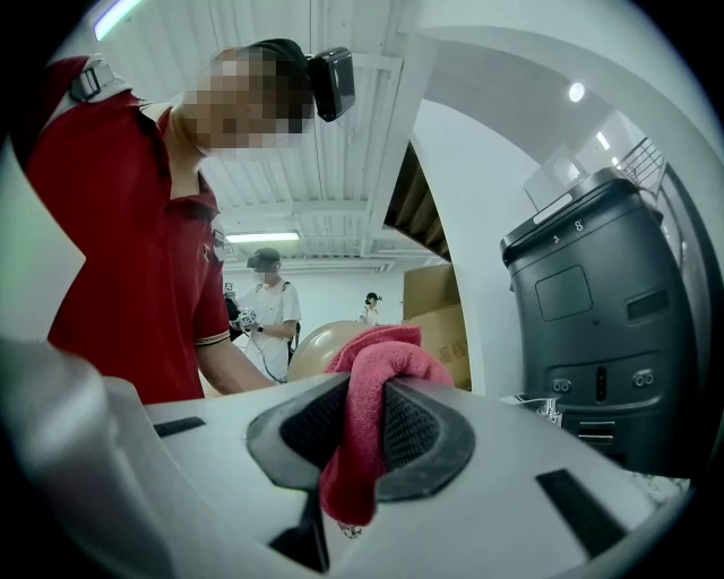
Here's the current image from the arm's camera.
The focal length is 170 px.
Give me the range from the camera to the cloth at 379,355. (in meters) Digits only.
Answer: 0.099
Give the depth of pixel 394,309 relative to the camera. (in meters) Digits only.
Answer: 3.640
Judge whether pixel 447,339 lies more than 2 m away from the camera.
Answer: no
Which is farther from the spot the photo was taken from, pixel 375,154 or pixel 256,238?
Answer: pixel 256,238
Is pixel 489,376 nearer the camera than pixel 361,355 is?
Answer: no
Please tell me the depth of pixel 329,156 as seen from the camera. (in meters) Digits only.
Answer: 1.609
Find the real distance, not the image one, between the cloth at 379,355 and pixel 447,339. (in meters) Digits only.
Answer: 0.883
